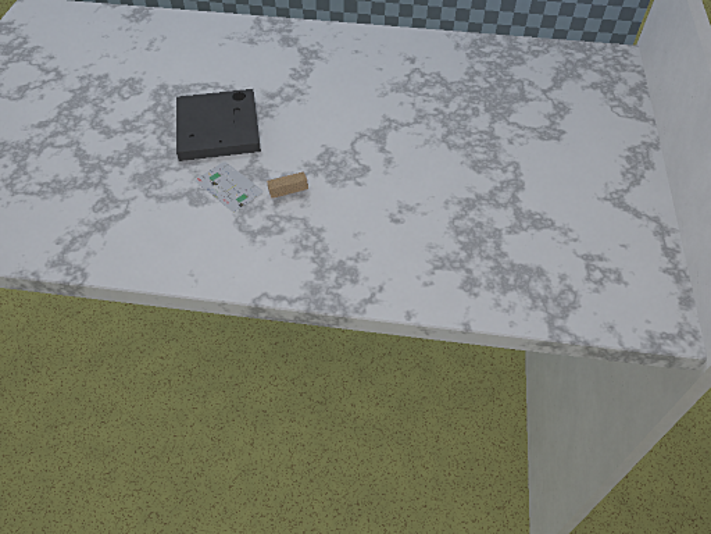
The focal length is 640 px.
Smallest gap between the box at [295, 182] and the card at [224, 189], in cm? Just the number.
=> 0.7
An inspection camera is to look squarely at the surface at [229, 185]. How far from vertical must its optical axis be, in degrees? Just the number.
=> 0
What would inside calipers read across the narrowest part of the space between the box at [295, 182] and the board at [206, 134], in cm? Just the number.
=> 7.8
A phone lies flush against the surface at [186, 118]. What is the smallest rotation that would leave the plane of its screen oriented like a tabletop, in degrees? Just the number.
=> 0
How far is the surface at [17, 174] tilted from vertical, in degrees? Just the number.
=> 90
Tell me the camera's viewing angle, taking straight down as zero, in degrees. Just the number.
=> 37
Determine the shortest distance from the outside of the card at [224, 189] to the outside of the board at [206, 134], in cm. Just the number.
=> 1.2
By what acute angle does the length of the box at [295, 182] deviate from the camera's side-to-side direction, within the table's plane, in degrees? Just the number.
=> 20
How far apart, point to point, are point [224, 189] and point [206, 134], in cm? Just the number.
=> 10.3
